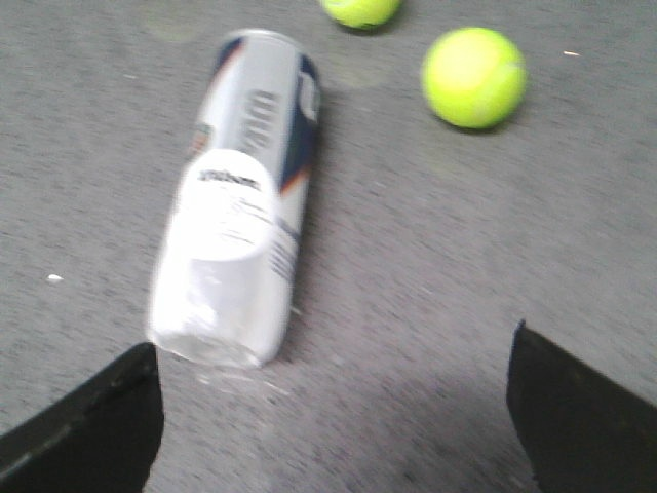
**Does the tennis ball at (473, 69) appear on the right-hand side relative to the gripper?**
yes

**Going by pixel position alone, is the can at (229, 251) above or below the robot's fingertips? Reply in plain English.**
The can at (229, 251) appears above the robot's fingertips in the camera image.

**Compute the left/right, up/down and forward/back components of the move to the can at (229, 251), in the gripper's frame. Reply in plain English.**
The fingertips will meet the can at (229, 251) after a gripper-frame move of 5.4 centimetres left, 3.0 centimetres down and 14.6 centimetres forward.

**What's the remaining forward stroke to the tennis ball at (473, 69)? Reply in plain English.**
In the pointing direction, the distance still to close between the jaws and the tennis ball at (473, 69) is 25.4 centimetres.

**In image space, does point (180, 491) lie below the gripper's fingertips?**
Yes.

